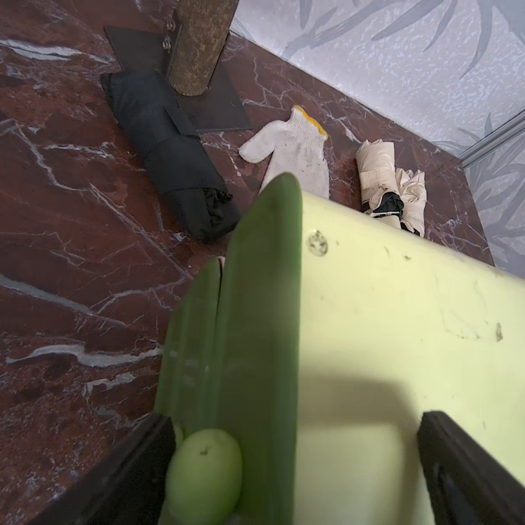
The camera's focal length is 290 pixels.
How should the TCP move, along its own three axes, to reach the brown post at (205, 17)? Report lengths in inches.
Left 4 in; up 6 in; forward 12 in
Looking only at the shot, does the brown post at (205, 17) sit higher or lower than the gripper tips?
Higher
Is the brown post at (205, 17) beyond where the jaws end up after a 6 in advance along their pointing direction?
Yes
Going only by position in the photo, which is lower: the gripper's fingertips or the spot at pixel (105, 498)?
The spot at pixel (105, 498)
